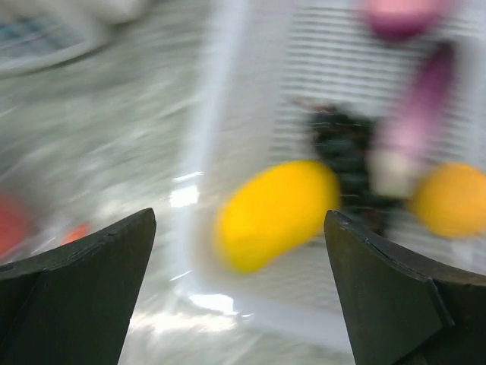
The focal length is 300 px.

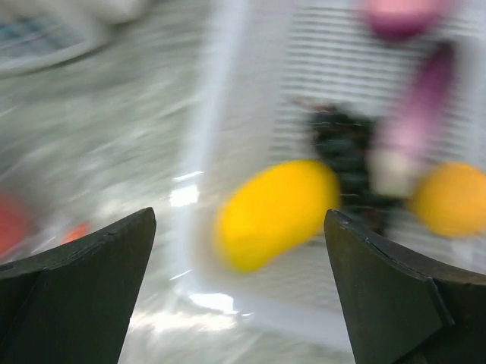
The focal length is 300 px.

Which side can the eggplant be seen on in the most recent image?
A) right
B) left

A

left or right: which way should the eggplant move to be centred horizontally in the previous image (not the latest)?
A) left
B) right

A

